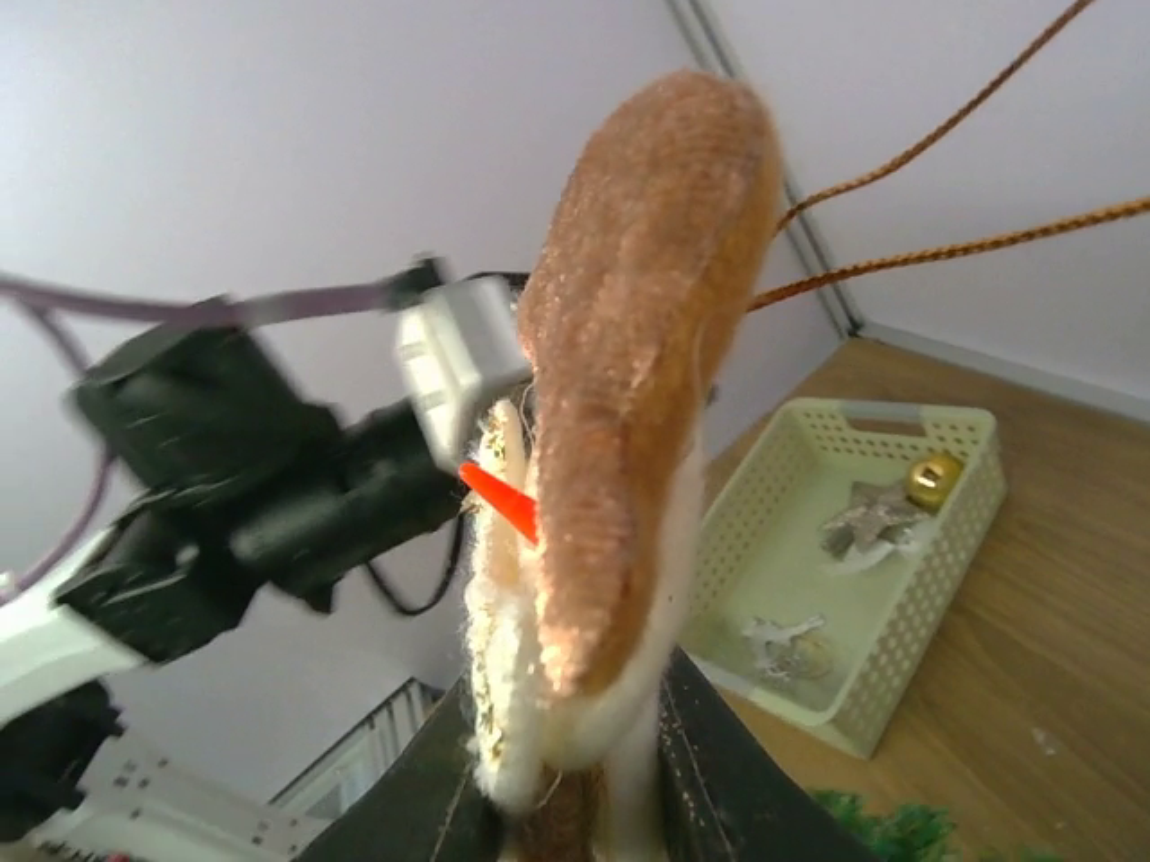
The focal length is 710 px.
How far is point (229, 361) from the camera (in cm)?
25.6
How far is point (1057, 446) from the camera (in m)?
0.599
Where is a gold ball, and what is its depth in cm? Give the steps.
Location: (931, 476)
Opposite edges: (915, 504), (948, 452)
Span in the image = sqrt((948 - 915)^2 + (504 - 452)^2) = 62 px
True span ≈ 5.2 cm
Distance from the camera = focal length * true span / span in the image = 710 * 5.2 / 62 = 59.5 cm
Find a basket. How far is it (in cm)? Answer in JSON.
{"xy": [760, 555], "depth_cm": 70.0}
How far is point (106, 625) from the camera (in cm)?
31.1
